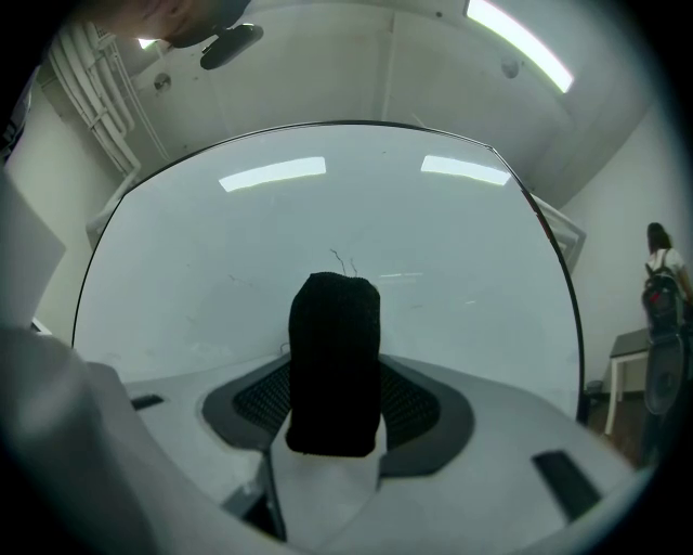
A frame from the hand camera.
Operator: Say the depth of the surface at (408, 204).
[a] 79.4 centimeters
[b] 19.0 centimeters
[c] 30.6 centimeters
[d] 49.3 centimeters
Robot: [b] 19.0 centimeters
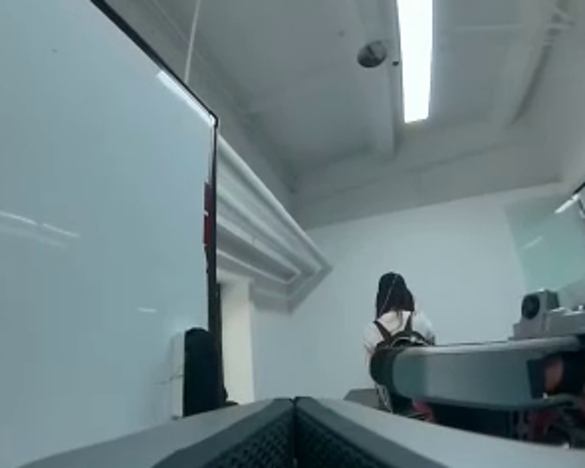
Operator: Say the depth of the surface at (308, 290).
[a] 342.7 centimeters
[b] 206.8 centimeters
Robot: [a] 342.7 centimeters
